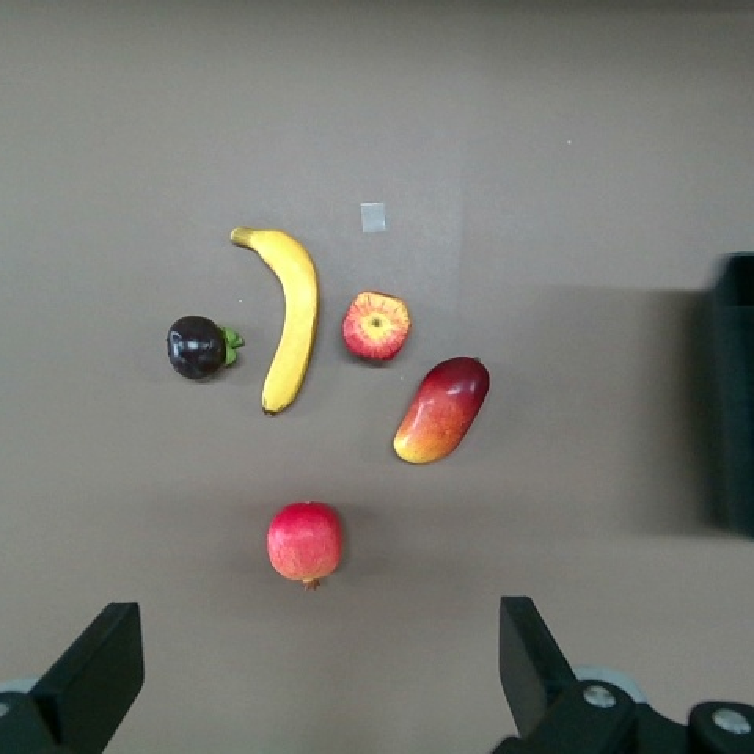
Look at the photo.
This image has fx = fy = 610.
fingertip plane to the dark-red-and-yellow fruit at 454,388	16.7 in.
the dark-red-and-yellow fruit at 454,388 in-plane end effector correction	Right: 3.8 in, up: 0.8 in.
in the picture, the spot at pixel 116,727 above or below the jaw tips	Below.
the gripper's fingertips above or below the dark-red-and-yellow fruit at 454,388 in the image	Below.
